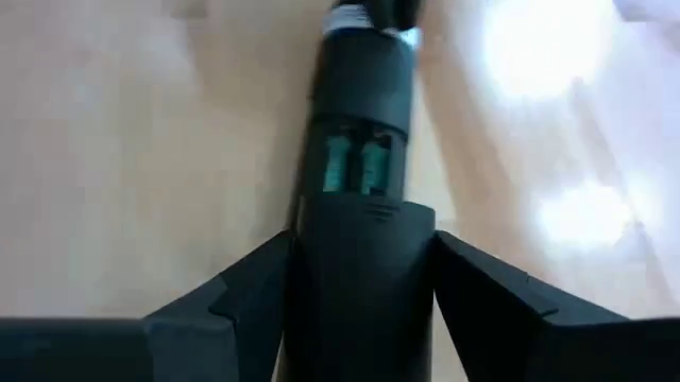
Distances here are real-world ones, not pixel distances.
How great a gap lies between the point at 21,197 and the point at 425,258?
142 millimetres

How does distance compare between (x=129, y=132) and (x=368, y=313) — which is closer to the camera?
(x=368, y=313)

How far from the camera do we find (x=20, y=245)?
119 millimetres

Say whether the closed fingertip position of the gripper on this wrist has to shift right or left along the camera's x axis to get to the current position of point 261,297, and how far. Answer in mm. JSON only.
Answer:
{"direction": "left", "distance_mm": 27}

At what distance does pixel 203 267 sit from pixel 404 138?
87 mm

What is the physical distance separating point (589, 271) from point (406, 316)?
0.115 m

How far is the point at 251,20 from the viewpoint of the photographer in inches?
6.32

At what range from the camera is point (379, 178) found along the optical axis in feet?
0.377

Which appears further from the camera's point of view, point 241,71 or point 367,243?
point 241,71

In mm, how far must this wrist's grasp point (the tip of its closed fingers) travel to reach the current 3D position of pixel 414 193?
49

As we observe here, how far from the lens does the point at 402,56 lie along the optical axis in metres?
0.130

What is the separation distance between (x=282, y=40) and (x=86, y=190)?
10.3cm

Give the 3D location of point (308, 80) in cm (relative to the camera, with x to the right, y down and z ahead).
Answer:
(-1.4, -5.0, 15.7)

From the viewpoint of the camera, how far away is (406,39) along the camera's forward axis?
0.437 ft

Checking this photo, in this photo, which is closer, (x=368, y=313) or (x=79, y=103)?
(x=368, y=313)

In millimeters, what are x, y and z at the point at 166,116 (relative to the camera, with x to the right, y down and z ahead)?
(-71, -31, 141)

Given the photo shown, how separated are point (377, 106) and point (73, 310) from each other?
12.5cm

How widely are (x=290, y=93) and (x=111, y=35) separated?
8.0cm

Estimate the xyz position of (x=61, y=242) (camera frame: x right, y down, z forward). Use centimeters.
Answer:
(-9.8, 1.8, 12.1)

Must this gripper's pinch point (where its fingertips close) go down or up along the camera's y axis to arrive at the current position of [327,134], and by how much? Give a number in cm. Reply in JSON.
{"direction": "up", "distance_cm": 3.8}

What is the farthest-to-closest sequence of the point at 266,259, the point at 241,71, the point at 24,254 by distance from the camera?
the point at 241,71
the point at 24,254
the point at 266,259

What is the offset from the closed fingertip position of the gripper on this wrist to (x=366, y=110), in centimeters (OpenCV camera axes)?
(-0.1, -4.6, 1.0)

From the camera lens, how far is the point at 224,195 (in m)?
0.135

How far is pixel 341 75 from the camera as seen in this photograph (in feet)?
0.408

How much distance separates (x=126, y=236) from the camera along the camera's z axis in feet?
0.411

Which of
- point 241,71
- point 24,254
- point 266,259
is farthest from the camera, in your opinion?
point 241,71

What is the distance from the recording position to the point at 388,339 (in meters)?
0.084
